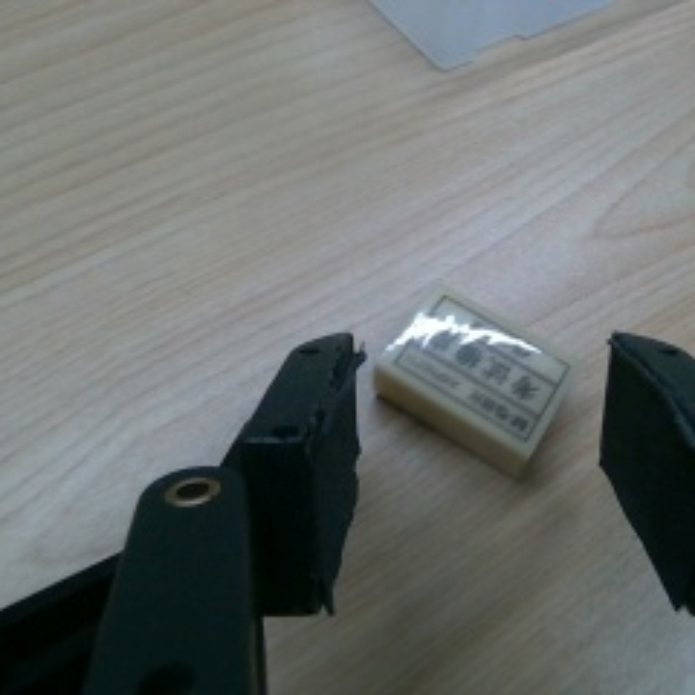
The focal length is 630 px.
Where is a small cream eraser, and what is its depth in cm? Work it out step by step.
Pixel: (473, 380)
Edge pixels: (399, 334), (548, 423)
Size in pixels = √((548 - 399)² + (423 - 334)²) = 174 px
Physical size ≈ 3.2 cm
Depth = focal length · physical size / size in pixels = 630 · 3.2 / 174 = 11.6 cm
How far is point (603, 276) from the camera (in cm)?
14.2
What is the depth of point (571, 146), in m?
0.16
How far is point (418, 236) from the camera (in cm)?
14.4
